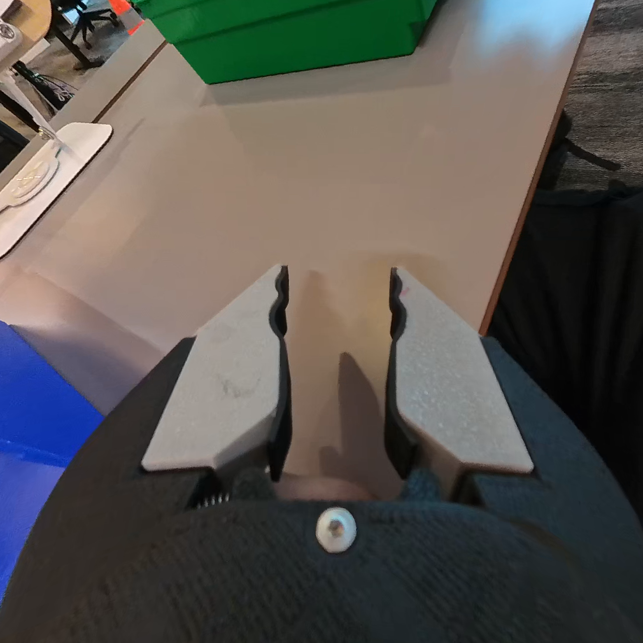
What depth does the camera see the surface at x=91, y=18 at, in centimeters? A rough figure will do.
Close to 384 centimeters.

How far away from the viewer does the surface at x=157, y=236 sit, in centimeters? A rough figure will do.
Around 30 centimeters.

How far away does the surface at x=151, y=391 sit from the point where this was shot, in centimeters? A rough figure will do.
8 centimeters or so.

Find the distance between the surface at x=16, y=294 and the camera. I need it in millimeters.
Approximately 358 millimeters.

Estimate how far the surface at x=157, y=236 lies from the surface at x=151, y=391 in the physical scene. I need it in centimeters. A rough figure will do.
~26 centimeters

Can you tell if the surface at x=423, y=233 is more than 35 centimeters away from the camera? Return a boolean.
false

